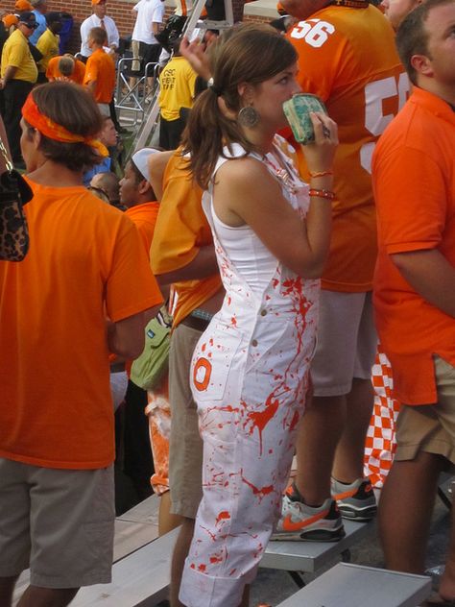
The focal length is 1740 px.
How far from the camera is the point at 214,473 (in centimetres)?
462

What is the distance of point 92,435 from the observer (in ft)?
16.1

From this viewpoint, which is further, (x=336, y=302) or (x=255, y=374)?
(x=336, y=302)

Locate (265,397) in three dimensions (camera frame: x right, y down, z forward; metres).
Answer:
(0.10, 0.24, 4.55)

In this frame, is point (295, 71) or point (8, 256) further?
point (295, 71)

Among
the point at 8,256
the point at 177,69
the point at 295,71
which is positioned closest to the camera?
the point at 8,256

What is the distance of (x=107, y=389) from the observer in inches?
196

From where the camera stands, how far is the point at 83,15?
35124 millimetres

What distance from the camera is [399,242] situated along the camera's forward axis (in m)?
4.79

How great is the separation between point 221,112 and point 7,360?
91cm

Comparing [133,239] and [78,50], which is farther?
[78,50]

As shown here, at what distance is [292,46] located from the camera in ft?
15.4

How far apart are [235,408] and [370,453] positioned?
2.85 metres

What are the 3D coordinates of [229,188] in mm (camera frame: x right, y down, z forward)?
(6, -299, 4545)

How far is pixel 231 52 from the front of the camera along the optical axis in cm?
464

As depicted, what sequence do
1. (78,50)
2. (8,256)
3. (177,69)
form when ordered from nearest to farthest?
1. (8,256)
2. (177,69)
3. (78,50)

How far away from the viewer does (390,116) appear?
5604mm

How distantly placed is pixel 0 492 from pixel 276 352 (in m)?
0.93

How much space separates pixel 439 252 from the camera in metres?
4.80

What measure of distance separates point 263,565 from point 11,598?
993 millimetres

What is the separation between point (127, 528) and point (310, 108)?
3.17m

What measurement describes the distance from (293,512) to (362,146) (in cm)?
122

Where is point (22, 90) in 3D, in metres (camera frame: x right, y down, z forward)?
(-3.01, -3.12, 25.56)
